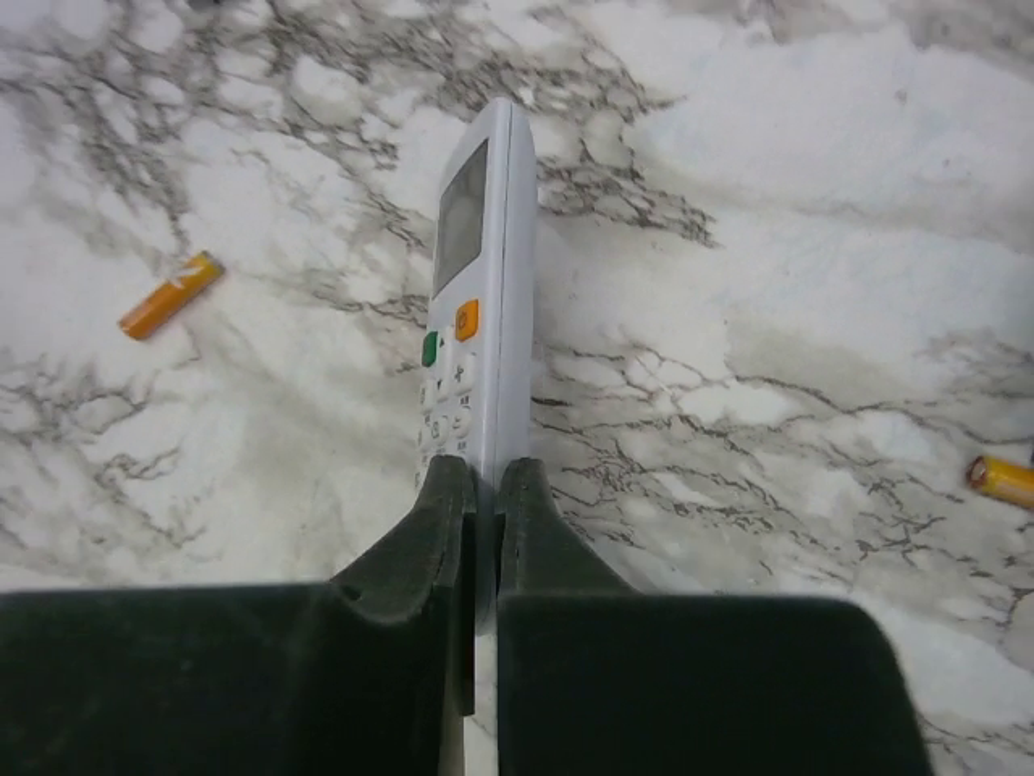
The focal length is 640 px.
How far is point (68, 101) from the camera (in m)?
0.276
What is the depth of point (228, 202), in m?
0.251
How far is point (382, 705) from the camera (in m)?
0.048
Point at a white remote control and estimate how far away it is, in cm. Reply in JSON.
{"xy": [475, 388], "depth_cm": 15.0}
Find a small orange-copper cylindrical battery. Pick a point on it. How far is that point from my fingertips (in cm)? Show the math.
Where the fingertips would meet: at (495, 475), depth ≈ 14.9 cm
Small orange-copper cylindrical battery: at (196, 275), depth ≈ 23.6 cm
Forward = object depth - fingertip depth = 23.6 - 14.9 = 8.7 cm
Right of the fingertips ≈ -11.6 cm
Down from the fingertips ≈ -6.3 cm
Distance = √(forward² + right² + down²) = √(8.7² + (-11.6)² + (-6.3)²) = 15.8 cm
